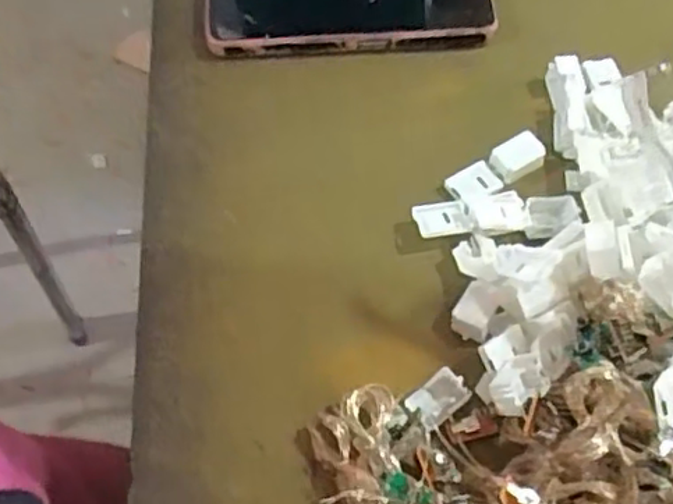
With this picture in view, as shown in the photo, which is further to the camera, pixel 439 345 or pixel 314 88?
pixel 314 88

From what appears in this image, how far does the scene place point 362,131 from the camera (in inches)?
17.28

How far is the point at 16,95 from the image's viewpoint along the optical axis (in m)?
1.331

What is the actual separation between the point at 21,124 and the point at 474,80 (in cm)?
104.4

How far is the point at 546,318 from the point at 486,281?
0.112 ft

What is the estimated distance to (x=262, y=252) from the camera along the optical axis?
394 millimetres

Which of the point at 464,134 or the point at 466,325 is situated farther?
the point at 464,134

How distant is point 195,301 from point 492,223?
0.153 m

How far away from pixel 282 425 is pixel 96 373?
0.818 m

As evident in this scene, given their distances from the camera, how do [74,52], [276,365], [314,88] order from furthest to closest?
1. [74,52]
2. [314,88]
3. [276,365]

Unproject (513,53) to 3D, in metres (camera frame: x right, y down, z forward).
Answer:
(0.101, -0.113, 0.473)

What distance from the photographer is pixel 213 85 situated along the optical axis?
0.450 metres

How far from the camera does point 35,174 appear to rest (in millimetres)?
1275

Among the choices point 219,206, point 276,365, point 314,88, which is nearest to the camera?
point 276,365

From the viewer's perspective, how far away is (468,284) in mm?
380

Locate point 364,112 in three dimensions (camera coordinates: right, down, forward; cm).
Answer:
(1.5, -7.7, 44.7)

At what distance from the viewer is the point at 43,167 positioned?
1282 mm

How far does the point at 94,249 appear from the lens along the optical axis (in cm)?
121.8

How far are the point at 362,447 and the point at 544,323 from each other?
0.323 feet

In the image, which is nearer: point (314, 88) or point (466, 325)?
point (466, 325)

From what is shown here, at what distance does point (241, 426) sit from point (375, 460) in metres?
0.062

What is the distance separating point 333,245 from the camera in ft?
1.316

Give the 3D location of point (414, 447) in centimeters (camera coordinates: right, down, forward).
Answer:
(3.4, 8.7, 33.8)
